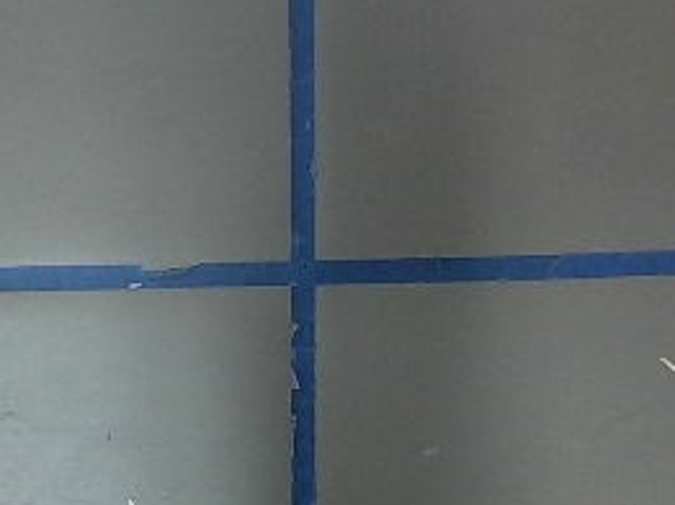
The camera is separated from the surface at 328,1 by 48cm.
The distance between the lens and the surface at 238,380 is 48cm.
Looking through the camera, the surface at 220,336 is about 48cm away.
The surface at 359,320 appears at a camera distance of 48cm.
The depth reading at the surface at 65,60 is 47cm.
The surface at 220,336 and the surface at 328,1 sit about 14cm from each other.
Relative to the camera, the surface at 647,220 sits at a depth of 49cm.
